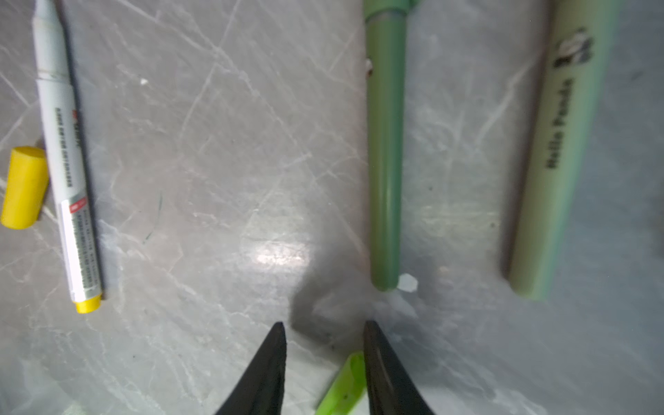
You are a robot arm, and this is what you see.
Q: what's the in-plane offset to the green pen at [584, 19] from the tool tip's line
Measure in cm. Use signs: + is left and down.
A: [-6.7, -9.9]
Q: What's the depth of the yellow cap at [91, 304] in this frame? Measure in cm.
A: 11.5
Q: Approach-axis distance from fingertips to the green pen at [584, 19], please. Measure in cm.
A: 0.9
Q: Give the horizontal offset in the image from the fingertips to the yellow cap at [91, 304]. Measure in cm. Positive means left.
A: +11.5
